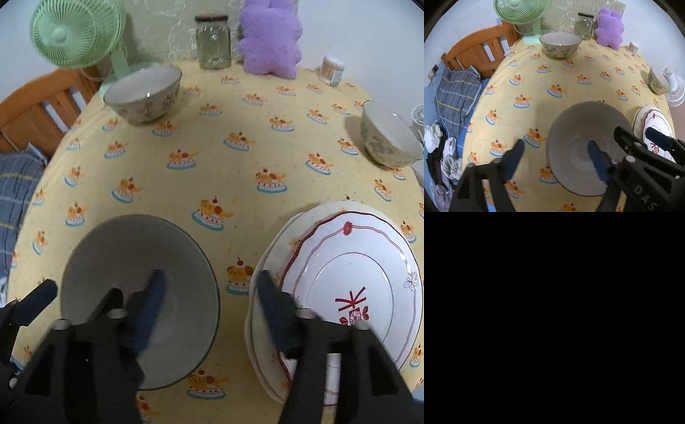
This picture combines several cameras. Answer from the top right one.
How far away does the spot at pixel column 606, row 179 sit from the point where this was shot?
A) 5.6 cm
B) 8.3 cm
A
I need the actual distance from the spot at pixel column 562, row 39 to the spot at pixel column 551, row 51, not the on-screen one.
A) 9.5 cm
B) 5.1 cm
A
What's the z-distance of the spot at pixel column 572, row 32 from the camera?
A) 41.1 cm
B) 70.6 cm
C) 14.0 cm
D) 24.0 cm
A
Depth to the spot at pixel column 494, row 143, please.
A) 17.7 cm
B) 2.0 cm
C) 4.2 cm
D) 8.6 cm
A
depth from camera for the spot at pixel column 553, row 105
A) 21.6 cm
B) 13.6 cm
A
